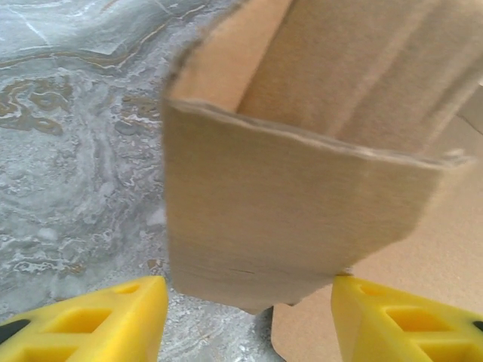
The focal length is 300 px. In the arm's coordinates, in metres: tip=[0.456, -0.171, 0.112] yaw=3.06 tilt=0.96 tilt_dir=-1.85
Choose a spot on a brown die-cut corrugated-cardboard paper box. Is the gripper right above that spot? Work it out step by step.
Brown die-cut corrugated-cardboard paper box: at (292, 150)
Where the gripper would land: (206, 312)
Offset right in the picture ≈ -0.007 m, after correcting for the viewing angle (in raw pixels, the point is right of the landing spot)
Offset up in the picture ≈ 0.017 m
Picture right, in the arm's axes = (cos(yaw), sin(yaw)) = (cos(3.06), sin(3.06)) = (-0.997, 0.082)
Picture up, in the arm's axes = (-sin(yaw), cos(yaw)) = (-0.082, -0.997)
Move = offset right × picture right + offset up × picture up = -0.007 × (-0.997, 0.082) + 0.017 × (-0.082, -0.997) = (0.006, -0.018) m
Goal = tip + move = (0.456, -0.171) + (0.006, -0.018) = (0.462, -0.189) m
Distance to move = √(0.006² + (-0.018)²) = 0.019 m
Lined up (within 0.02 m)? 0.019 < 0.02, so yes
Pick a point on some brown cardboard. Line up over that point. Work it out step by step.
Brown cardboard: at (303, 328)
Where the gripper would land: (206, 312)
Offset right in the picture ≈ 0.062 m
Offset up in the picture ≈ -0.008 m
Picture right, in the arm's axes = (cos(yaw), sin(yaw)) = (cos(3.06), sin(3.06)) = (-0.997, 0.082)
Picture up, in the arm's axes = (-sin(yaw), cos(yaw)) = (-0.082, -0.997)
Move = offset right × picture right + offset up × picture up = 0.062 × (-0.997, 0.082) + (-0.008) × (-0.082, -0.997) = (-0.061, 0.013) m
Goal = tip + move = (0.456, -0.171) + (-0.061, 0.013) = (0.395, -0.158) m
Distance to move = √((-0.061)² + 0.013²) = 0.062 m
Lined up before the move (within 0.02 m)? 0.062 ≥ 0.02, so no
